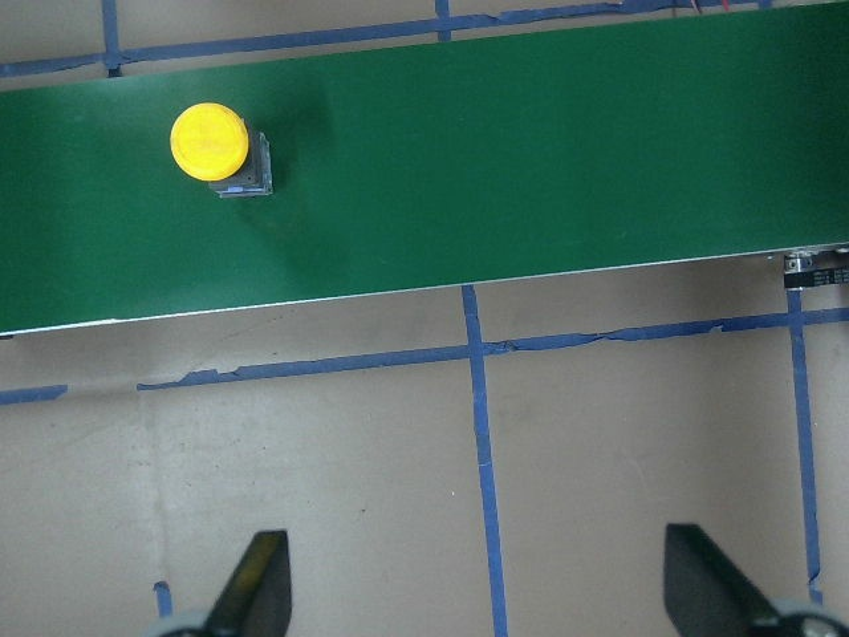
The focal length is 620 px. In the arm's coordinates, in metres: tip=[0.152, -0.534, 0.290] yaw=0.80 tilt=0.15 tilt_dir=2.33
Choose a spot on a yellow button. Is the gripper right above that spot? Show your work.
Yellow button: pixel (207, 133)
Spot straight below the gripper: (443, 414)
Offset right in the image ≈ -0.124 m
Offset up in the image ≈ 0.168 m
Image right, in the arm's axes = (cos(yaw), sin(yaw)) = (cos(0.80), sin(0.80)) = (0.697, 0.717)
Image up, in the arm's axes = (-sin(yaw), cos(yaw)) = (-0.717, 0.697)
Move = offset right * image right + offset up * image up = -0.124 * (0.697, 0.717) + 0.168 * (-0.717, 0.697) = (-0.207, 0.028) m
New position = tip + move = (0.152, -0.534) + (-0.207, 0.028) = (-0.055, -0.506) m
Length of the move = sqrt((-0.207)^2 + 0.028^2) = 0.209 m
Lined up (within 0.02 m)? 0.209 >= 0.02, so no
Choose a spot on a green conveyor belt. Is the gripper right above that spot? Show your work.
Green conveyor belt: pixel (646, 142)
Spot straight below the gripper: (443, 414)
Offset right in the image ≈ 0.128 m
Offset up in the image ≈ 0.172 m
Image right, in the arm's axes = (cos(yaw), sin(yaw)) = (cos(0.80), sin(0.80)) = (0.697, 0.717)
Image up, in the arm's axes = (-sin(yaw), cos(yaw)) = (-0.717, 0.697)
Move = offset right * image right + offset up * image up = 0.128 * (0.697, 0.717) + 0.172 * (-0.717, 0.697) = (-0.034, 0.212) m
New position = tip + move = (0.152, -0.534) + (-0.034, 0.212) = (0.118, -0.322) m
Length of the move = sqrt((-0.034)^2 + 0.212^2) = 0.215 m
Lined up (within 0.02 m)? 0.215 >= 0.02, so no
